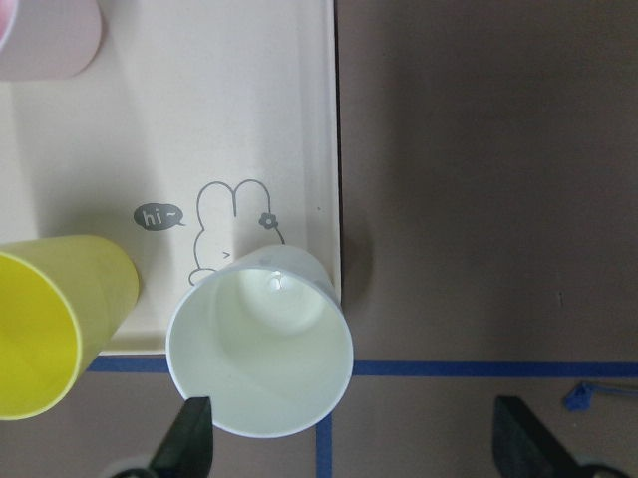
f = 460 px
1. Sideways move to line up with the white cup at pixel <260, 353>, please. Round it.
Left by 2in
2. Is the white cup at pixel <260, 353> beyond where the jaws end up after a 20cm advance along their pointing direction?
No
